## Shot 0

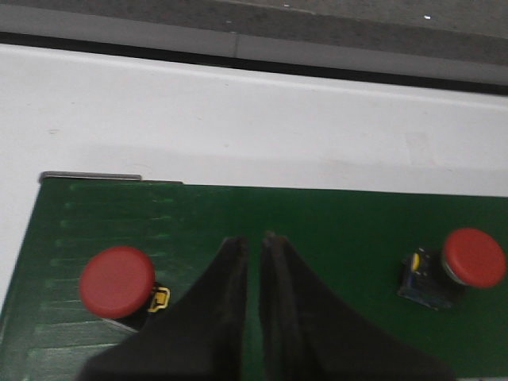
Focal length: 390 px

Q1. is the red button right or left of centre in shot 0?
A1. left

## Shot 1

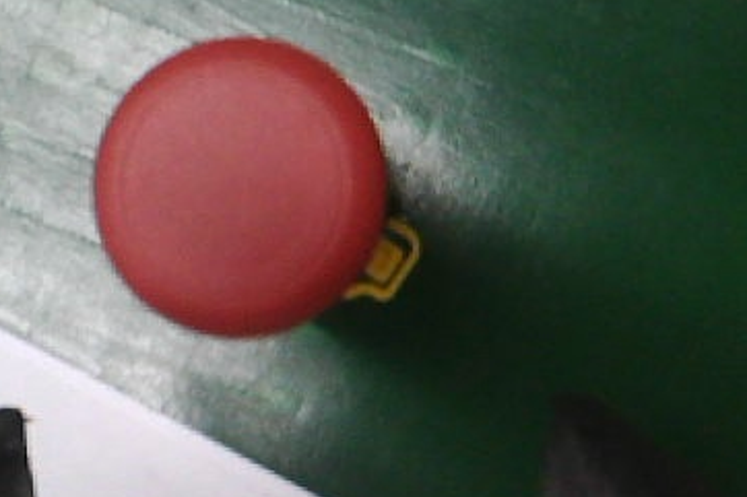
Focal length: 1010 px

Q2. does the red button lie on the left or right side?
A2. left

